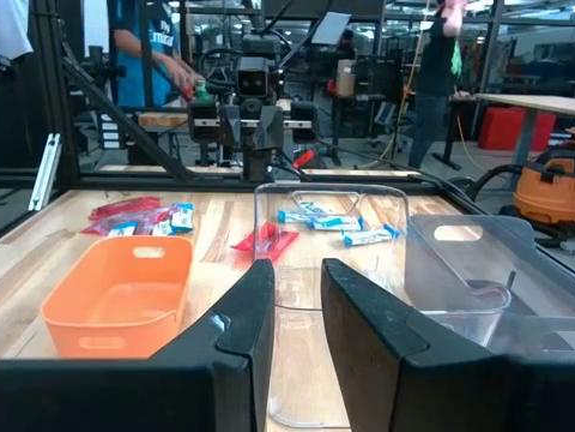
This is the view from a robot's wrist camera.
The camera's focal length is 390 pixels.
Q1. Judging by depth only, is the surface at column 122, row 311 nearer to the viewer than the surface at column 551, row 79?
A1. yes

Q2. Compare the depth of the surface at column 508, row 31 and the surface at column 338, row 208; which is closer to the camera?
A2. surface at column 338, row 208

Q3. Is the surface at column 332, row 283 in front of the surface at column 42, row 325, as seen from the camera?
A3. yes

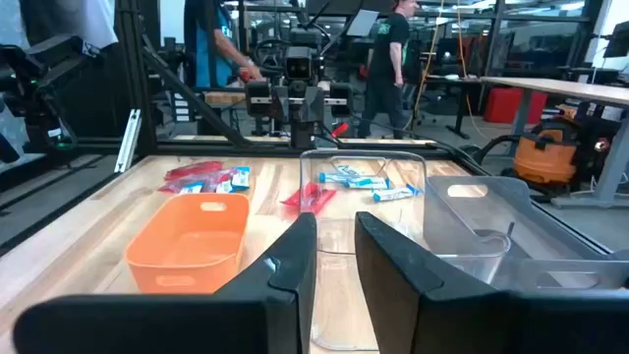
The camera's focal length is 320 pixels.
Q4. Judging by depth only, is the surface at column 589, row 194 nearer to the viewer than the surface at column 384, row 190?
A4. no

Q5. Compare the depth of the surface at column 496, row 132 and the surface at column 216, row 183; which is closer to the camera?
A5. surface at column 216, row 183

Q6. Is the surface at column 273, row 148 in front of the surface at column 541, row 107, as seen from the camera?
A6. yes

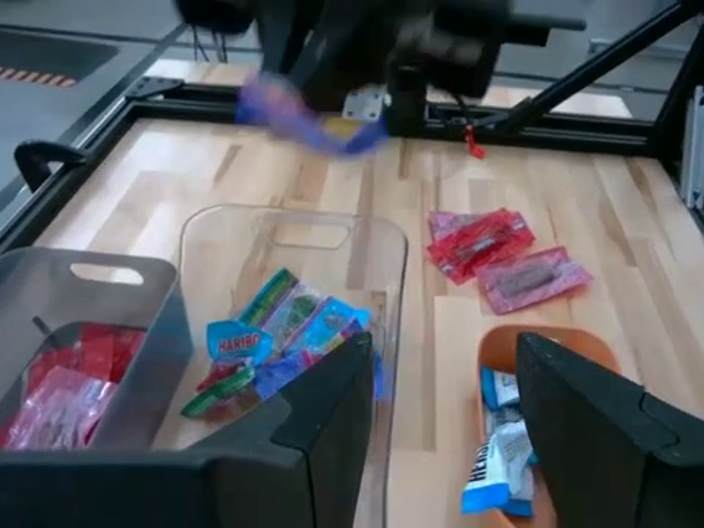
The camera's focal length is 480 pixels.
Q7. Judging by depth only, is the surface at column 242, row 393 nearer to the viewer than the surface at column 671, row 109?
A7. yes

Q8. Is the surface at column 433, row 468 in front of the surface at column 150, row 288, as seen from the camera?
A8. yes

